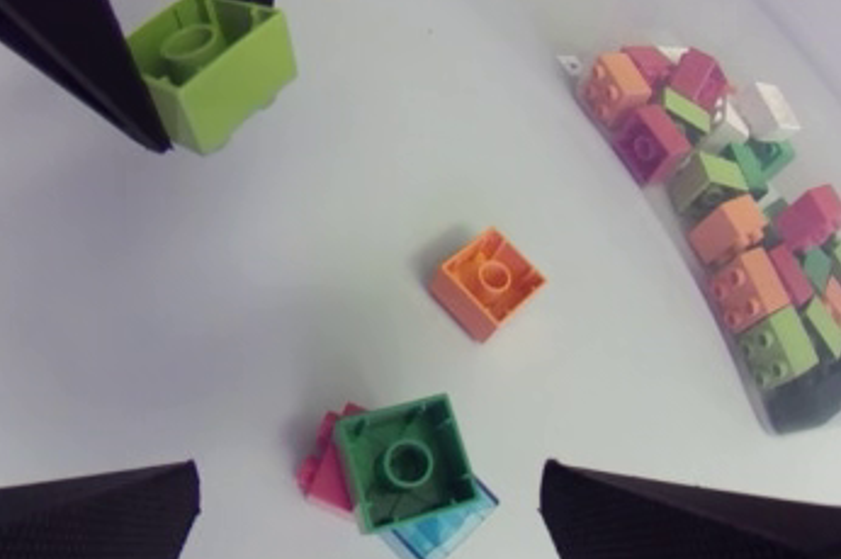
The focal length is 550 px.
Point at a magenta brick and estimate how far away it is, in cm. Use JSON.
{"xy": [650, 139], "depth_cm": 24.4}
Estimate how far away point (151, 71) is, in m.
0.113
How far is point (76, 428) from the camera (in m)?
0.183
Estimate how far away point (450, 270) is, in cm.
21.1
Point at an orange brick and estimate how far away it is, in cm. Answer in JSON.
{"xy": [487, 278], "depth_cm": 21.5}
